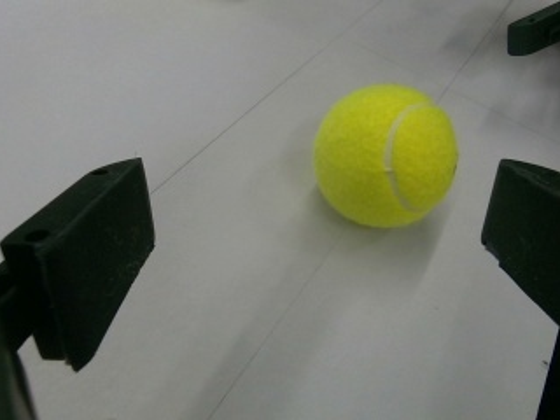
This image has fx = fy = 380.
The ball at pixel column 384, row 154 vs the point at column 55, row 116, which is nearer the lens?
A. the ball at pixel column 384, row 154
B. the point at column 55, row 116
A
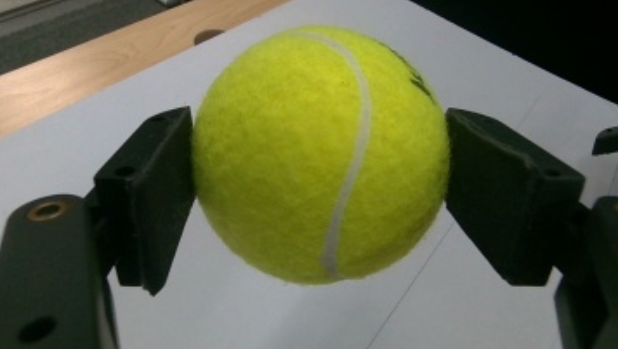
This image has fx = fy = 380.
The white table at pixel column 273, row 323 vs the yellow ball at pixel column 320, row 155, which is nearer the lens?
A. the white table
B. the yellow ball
B
